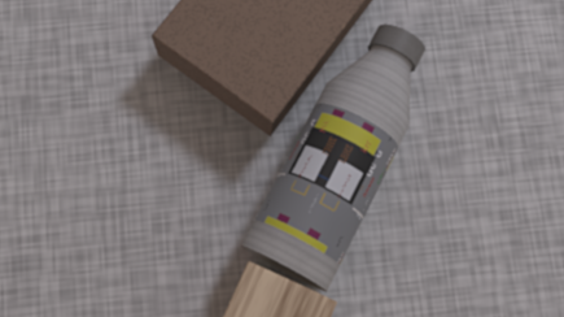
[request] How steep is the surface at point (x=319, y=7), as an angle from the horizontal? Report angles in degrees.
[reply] 0
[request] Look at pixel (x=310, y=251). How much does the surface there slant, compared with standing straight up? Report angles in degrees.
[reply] 72
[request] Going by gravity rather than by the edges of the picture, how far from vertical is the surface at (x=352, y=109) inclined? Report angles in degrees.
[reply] 75
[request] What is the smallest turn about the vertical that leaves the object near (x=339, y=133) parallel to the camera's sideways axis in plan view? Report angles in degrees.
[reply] 62
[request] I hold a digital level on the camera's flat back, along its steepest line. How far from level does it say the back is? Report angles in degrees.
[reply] 11
